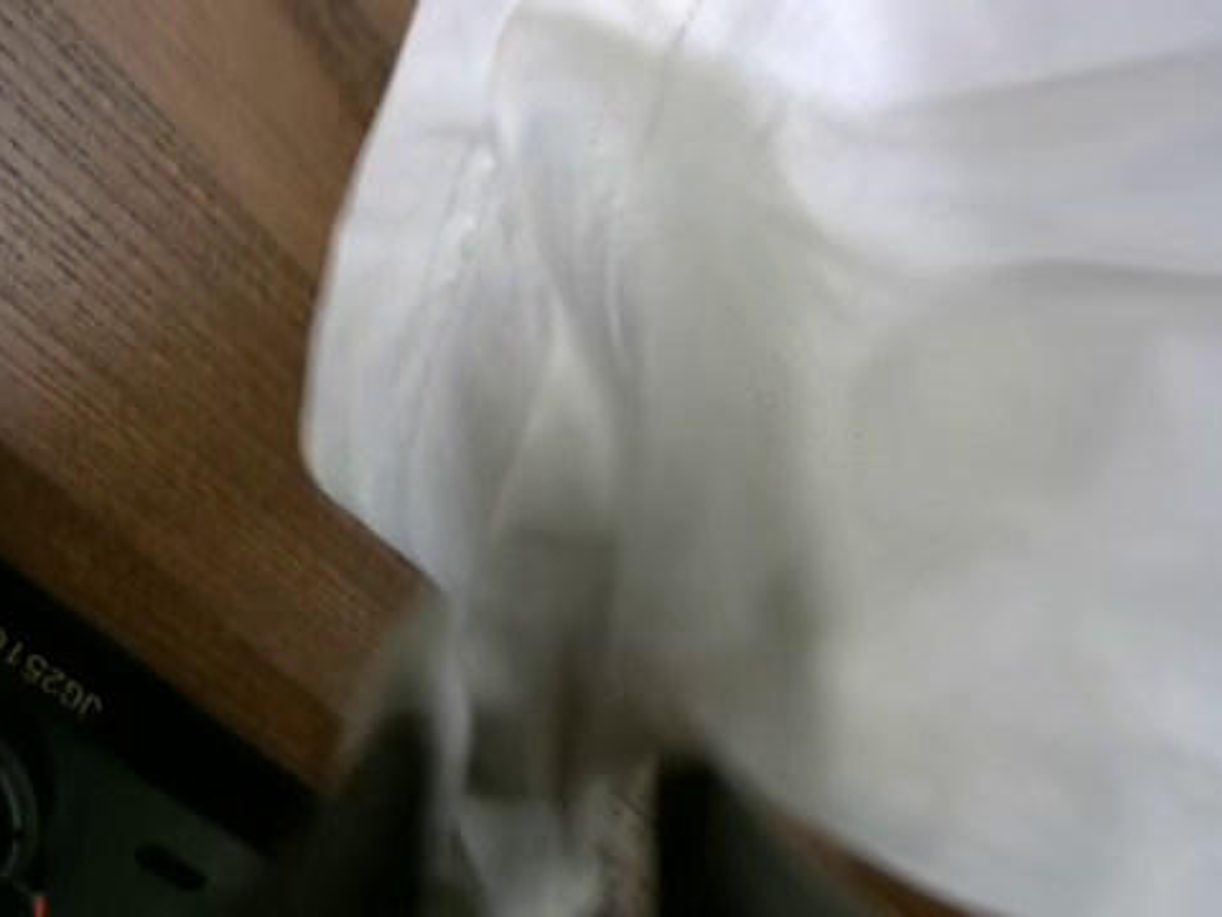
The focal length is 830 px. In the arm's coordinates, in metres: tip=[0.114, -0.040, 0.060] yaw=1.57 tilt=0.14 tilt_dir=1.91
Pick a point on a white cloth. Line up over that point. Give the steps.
White cloth: pixel (833, 378)
Spot straight below the gripper: (490, 485)
Error right in the image ≈ 0.069 m
Error up in the image ≈ 0.019 m
Image right, in the arm's axes = (cos(yaw), sin(yaw)) = (cos(1.57), sin(1.57)) = (0.001, 1.000)
Image up, in the arm's axes = (-sin(yaw), cos(yaw)) = (-1.000, 0.001)
Move = error right × image right + error up × image up = 0.069 × (0.001, 1.000) + 0.019 × (-1.000, 0.001) = (-0.019, 0.069) m
Target = tip + move = (0.114, -0.040) + (-0.019, 0.069) = (0.095, 0.029) m
Length of the move = √((-0.019)² + 0.069²) = 0.072 m
Already lined up (within 0.02 m)? 0.072 ≥ 0.02, so no
